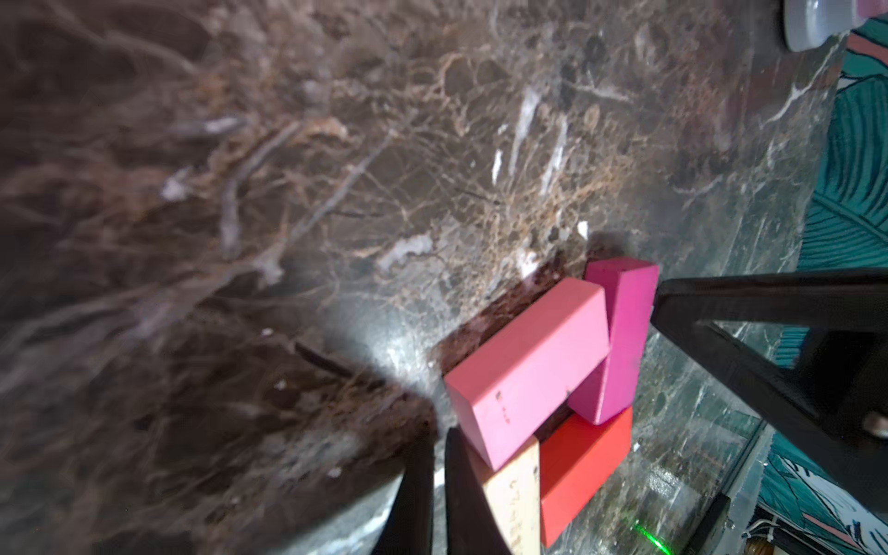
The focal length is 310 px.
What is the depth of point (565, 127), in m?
0.10
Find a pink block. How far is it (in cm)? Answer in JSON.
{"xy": [522, 373], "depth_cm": 9.0}
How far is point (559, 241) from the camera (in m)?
0.11
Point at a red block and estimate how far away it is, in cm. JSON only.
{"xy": [584, 452], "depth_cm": 12.5}
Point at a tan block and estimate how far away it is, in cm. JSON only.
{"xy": [510, 486], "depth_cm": 10.1}
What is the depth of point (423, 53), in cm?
7.1
